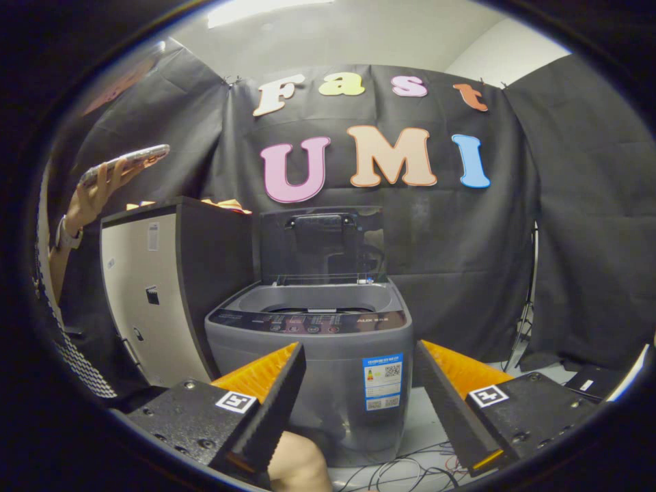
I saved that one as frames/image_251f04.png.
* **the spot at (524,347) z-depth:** 27.8 inches
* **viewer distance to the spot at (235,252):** 21.3 inches
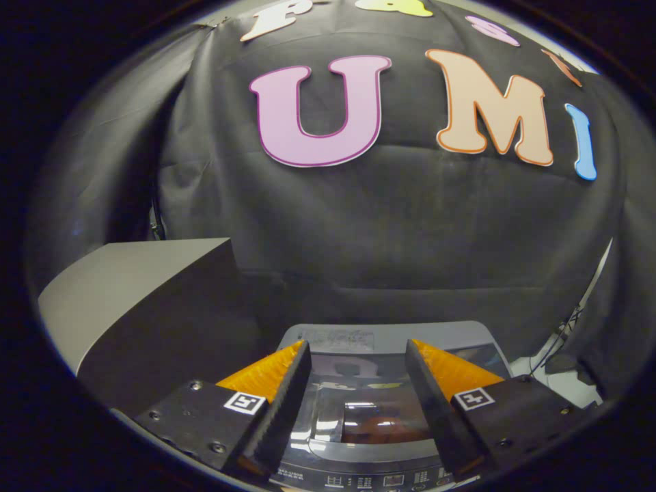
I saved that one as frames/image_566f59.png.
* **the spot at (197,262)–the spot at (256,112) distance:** 16.0 inches
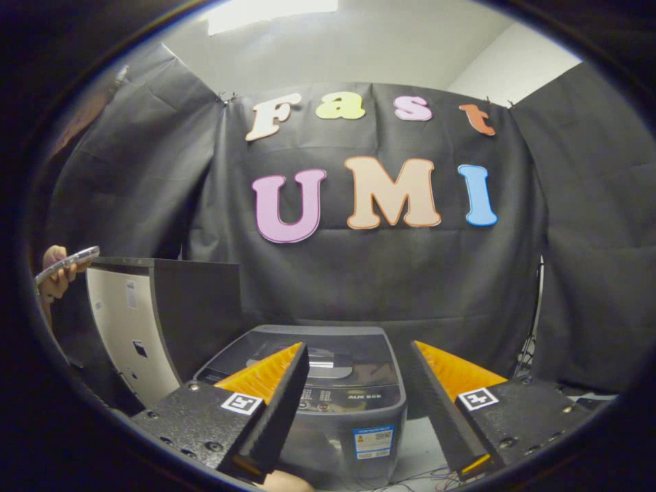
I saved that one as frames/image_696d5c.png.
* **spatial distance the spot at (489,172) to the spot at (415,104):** 20.3 inches
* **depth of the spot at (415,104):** 31.7 inches
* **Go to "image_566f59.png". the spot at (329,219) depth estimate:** 18.6 inches
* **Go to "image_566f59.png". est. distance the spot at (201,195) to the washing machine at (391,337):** 22.4 inches
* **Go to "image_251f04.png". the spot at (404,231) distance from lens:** 30.6 inches
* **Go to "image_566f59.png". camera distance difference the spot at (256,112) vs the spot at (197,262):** 7.4 inches
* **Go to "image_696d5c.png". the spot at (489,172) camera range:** 28.4 inches
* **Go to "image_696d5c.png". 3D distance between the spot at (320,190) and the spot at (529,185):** 37.1 inches
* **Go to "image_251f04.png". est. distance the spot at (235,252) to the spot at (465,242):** 30.6 inches
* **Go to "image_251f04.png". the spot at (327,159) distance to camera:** 32.0 inches
